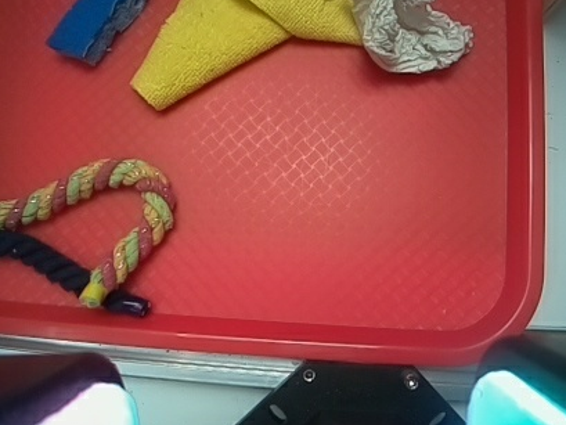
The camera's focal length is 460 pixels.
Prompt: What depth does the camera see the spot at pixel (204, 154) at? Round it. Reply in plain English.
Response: Its depth is about 0.30 meters.

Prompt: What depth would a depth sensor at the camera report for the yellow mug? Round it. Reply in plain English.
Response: I can't tell, because I don't see any yellow mug.

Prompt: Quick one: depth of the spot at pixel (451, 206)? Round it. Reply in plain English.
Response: 0.29 meters.

